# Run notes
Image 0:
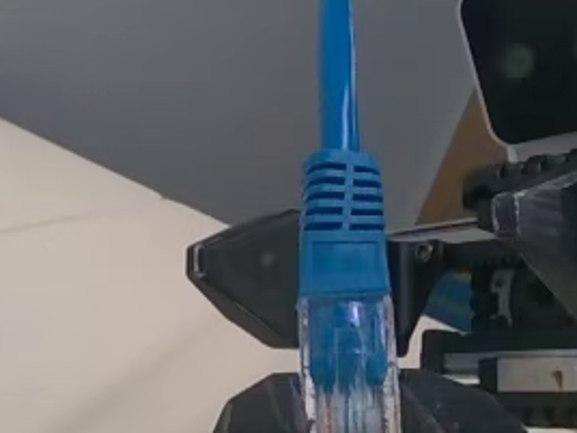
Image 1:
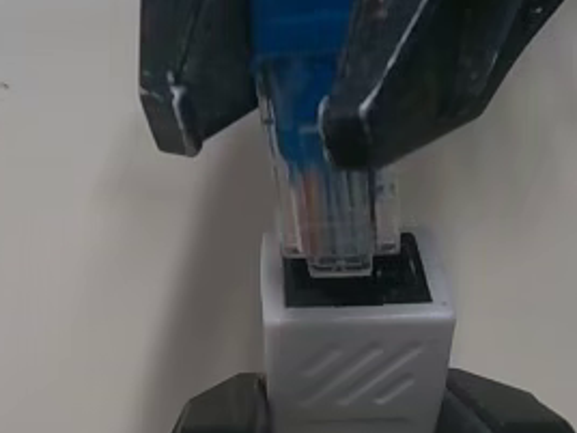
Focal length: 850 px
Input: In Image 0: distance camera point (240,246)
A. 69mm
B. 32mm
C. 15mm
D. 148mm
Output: D
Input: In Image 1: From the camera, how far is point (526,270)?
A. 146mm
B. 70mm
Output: A
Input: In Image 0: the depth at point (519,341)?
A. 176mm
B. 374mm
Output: A
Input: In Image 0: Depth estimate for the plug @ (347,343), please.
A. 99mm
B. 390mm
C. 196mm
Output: A
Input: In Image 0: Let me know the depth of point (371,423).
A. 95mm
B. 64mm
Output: A
